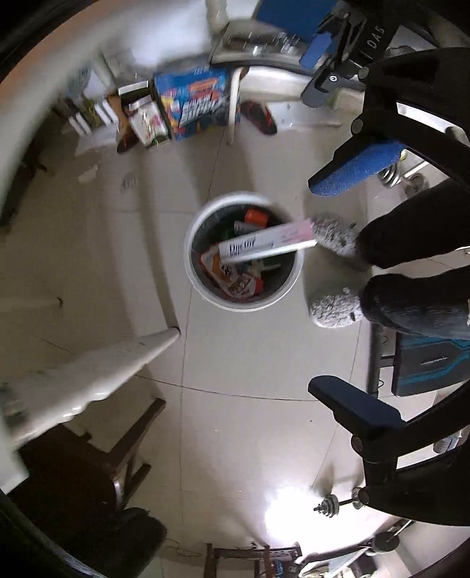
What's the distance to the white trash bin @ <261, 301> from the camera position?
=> ~44.2 centimetres
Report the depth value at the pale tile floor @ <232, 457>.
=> ~67.6 centimetres
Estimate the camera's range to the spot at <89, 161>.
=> ~73.3 centimetres
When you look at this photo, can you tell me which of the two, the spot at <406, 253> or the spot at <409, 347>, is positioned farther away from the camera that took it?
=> the spot at <409, 347>
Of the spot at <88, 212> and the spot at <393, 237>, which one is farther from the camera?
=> the spot at <88, 212>
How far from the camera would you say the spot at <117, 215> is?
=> ~72.0 centimetres
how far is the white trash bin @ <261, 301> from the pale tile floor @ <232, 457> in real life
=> ~68.9 centimetres
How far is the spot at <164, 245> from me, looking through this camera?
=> ~71.6 centimetres
